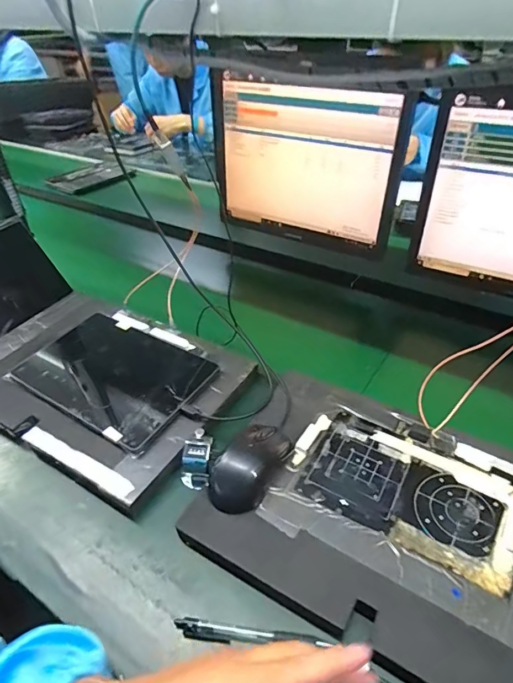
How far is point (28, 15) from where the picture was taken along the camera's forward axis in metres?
0.633

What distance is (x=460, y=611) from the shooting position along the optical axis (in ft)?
1.187

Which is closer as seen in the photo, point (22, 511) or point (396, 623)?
point (396, 623)

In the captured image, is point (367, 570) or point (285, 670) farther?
point (367, 570)

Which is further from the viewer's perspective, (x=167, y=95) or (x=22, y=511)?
(x=167, y=95)

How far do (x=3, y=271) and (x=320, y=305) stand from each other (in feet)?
1.942

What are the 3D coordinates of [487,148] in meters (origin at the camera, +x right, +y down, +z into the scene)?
(0.322, -0.268, 0.609)

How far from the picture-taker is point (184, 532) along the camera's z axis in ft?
1.421

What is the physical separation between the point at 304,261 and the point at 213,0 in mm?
536

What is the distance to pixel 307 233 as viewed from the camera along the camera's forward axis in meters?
0.852

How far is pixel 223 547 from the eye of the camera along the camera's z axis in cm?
42.4

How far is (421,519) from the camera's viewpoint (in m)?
0.427

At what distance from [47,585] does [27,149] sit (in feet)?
5.069

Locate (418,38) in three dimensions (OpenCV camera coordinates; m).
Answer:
(0.130, -0.243, 0.351)

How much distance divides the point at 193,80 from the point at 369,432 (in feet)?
4.646

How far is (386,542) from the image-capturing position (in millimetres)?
411

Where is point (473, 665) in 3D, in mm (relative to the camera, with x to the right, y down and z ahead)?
(170, 255, 334)

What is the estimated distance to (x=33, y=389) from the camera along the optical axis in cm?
55.7

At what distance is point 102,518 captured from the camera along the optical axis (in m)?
0.463

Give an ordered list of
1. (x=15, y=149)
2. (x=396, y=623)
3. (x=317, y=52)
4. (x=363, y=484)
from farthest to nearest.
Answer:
(x=15, y=149) > (x=363, y=484) > (x=317, y=52) > (x=396, y=623)

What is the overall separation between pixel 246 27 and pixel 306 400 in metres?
0.401

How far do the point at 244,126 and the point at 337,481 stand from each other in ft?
2.148

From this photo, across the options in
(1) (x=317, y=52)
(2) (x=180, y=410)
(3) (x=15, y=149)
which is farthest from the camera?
(3) (x=15, y=149)
